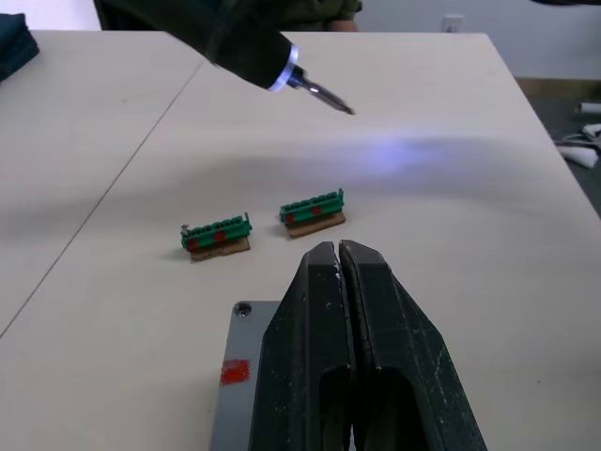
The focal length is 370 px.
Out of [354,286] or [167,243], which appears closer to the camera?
[354,286]

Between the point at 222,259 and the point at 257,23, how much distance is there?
0.463 ft

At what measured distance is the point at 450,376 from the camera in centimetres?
5.8

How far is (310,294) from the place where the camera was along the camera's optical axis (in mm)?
68

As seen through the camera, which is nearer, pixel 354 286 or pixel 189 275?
pixel 354 286

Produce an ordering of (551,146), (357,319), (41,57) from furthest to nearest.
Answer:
(41,57) > (551,146) > (357,319)

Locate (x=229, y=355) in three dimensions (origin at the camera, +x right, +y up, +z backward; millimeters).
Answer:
(-27, -48, -137)

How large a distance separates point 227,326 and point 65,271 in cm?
12.4

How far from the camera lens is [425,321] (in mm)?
65

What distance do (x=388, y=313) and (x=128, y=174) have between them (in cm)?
30.6

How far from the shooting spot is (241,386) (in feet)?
0.42

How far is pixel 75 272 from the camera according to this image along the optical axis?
0.24 meters

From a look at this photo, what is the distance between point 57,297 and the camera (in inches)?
8.78

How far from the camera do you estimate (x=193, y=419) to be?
6.29 inches

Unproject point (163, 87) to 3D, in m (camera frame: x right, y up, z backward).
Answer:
(-0.165, 0.167, -0.441)

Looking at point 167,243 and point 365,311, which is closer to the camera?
point 365,311

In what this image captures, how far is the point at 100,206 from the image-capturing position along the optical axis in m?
0.29

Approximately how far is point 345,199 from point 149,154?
0.616ft

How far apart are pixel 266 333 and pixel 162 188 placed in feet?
0.85

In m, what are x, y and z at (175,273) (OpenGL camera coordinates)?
(-0.080, -0.030, -0.234)

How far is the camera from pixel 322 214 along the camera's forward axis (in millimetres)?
252

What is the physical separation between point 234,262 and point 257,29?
137 mm

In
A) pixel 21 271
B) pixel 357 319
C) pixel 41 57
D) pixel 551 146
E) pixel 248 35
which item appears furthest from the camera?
pixel 41 57
